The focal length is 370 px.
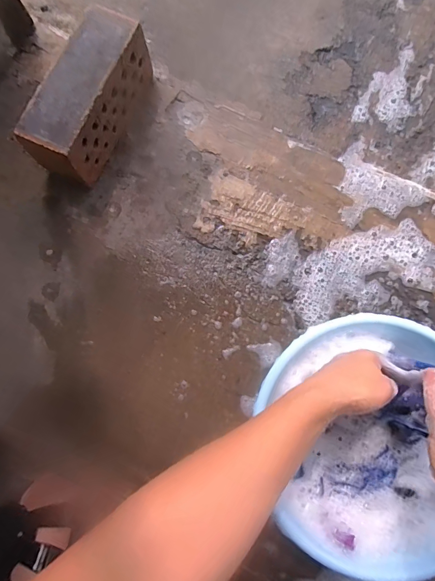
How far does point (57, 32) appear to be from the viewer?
636mm

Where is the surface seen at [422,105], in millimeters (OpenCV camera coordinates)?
(341, -308, 620)

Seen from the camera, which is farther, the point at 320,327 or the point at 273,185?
the point at 273,185

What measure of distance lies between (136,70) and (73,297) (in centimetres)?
35.8

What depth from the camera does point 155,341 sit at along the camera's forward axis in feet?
1.80

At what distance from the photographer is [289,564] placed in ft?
1.65

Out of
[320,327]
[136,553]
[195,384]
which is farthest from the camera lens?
[195,384]

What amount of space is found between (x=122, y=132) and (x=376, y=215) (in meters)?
0.42

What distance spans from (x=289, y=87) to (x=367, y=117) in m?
0.14

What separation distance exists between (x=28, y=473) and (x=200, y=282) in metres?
0.35

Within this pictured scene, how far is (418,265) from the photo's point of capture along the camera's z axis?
1.832ft

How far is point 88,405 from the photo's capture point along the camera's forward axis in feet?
1.73

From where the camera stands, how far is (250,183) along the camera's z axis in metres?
0.59

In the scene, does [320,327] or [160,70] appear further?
[160,70]

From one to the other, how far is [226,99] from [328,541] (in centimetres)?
64.1

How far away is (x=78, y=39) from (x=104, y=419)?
0.53 meters

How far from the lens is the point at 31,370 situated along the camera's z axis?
1.792ft

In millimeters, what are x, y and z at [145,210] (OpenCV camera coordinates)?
(-113, -127, 586)

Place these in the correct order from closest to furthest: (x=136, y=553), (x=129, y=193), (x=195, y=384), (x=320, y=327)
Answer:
1. (x=136, y=553)
2. (x=320, y=327)
3. (x=195, y=384)
4. (x=129, y=193)

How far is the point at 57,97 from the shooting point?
19.82 inches

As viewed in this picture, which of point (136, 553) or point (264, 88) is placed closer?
point (136, 553)

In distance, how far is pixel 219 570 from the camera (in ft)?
0.80

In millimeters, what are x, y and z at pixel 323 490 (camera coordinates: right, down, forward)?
(128, 241, 447)
